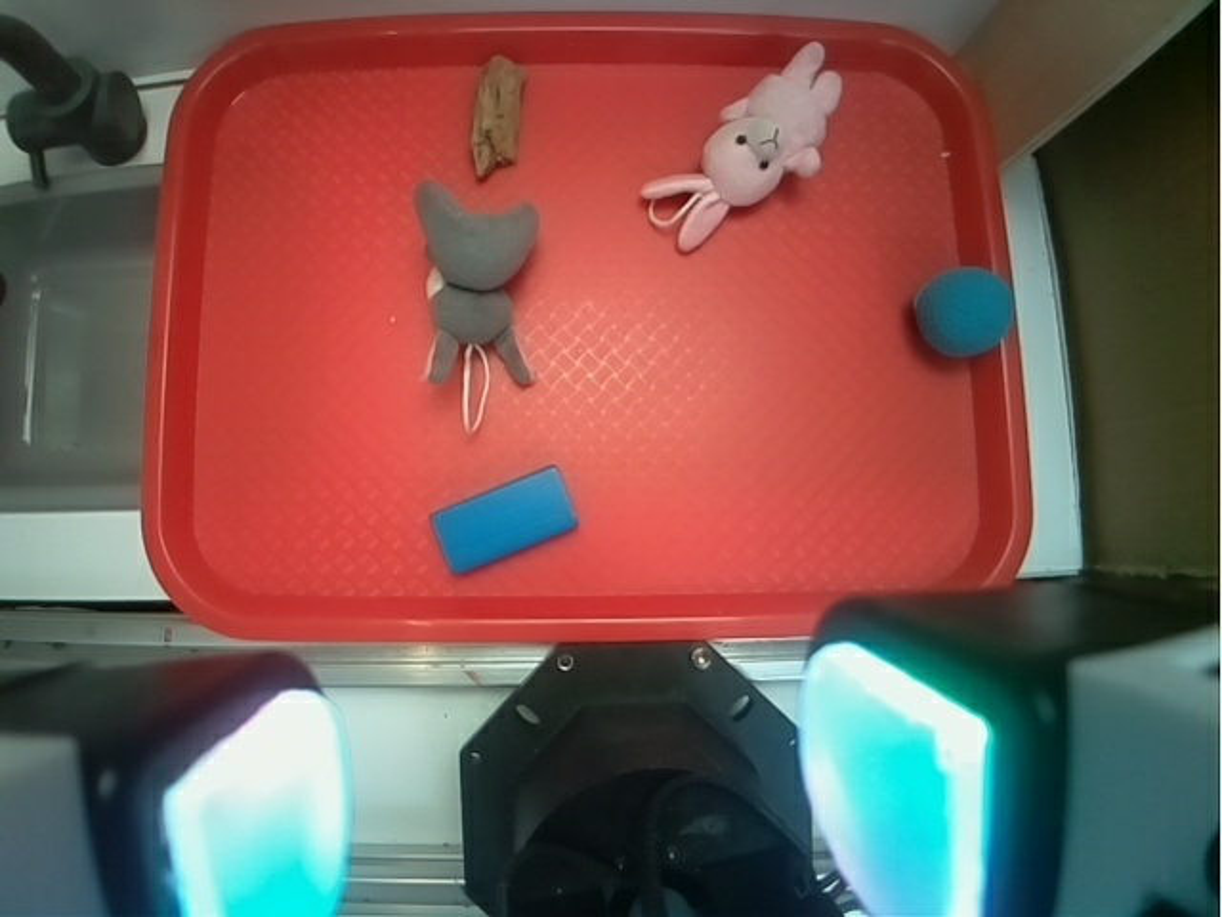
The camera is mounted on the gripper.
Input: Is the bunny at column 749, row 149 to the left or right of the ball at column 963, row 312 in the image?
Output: left
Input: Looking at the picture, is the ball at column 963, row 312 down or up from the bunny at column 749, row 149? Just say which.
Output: down
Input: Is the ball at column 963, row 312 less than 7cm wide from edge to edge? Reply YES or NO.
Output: YES
